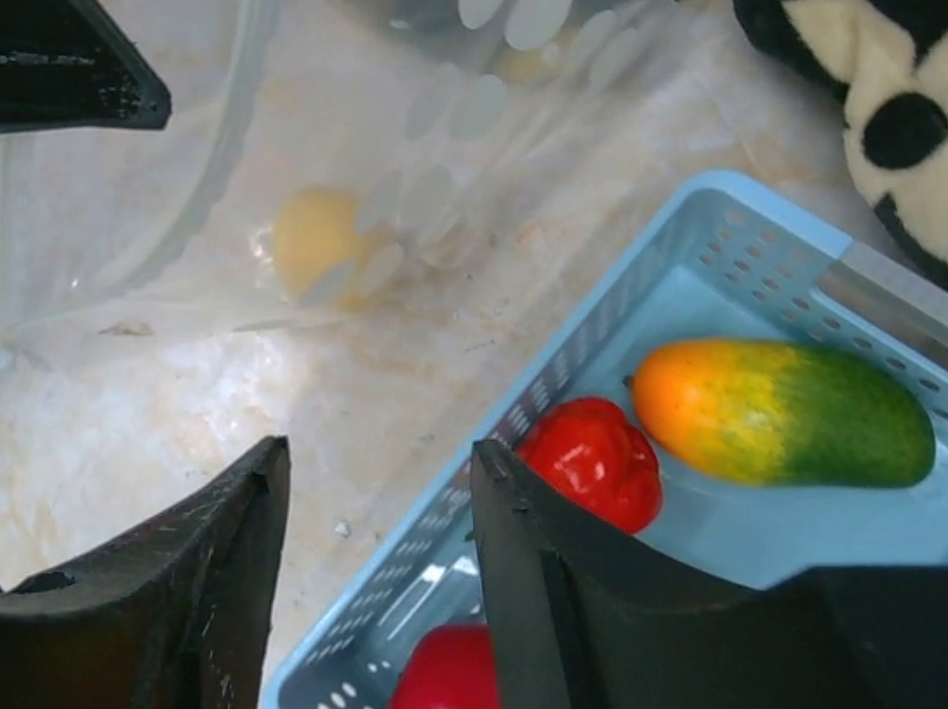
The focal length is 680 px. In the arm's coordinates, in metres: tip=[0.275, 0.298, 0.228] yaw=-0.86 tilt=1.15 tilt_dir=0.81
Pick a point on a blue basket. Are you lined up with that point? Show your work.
Blue basket: pixel (733, 261)
Spot straight below the gripper: (457, 488)
Offset right in the picture ≈ 0.125 m
Offset up in the picture ≈ 0.102 m
Picture right, in the arm's axes = (cos(yaw), sin(yaw)) = (cos(-0.86), sin(-0.86)) = (0.652, -0.758)
Picture up, in the arm's axes = (-sin(yaw), cos(yaw)) = (0.758, 0.652)
Move = offset right × picture right + offset up × picture up = 0.125 × (0.652, -0.758) + 0.102 × (0.758, 0.652) = (0.159, -0.028) m
Target = tip + move = (0.275, 0.298) + (0.159, -0.028) = (0.434, 0.270) m
Length of the move = √(0.159² + (-0.028)²) = 0.161 m
Lined up (within 0.02 m)? 0.161 ≥ 0.02, so no
